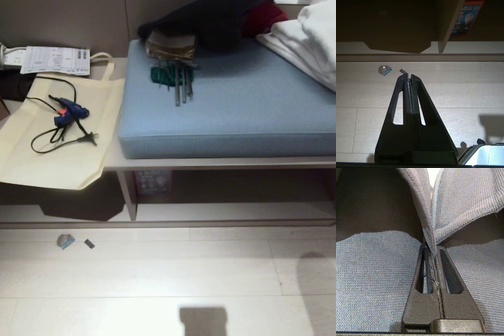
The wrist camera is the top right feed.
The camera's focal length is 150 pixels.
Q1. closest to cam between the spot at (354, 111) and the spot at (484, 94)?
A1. The spot at (354, 111).

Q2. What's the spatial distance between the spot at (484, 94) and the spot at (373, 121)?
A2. 541 mm.

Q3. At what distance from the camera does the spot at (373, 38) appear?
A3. 752 mm.

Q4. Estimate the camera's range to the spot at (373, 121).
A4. 670 mm.

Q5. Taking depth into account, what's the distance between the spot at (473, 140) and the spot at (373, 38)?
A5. 662 mm.

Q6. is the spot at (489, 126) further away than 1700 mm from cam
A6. No.

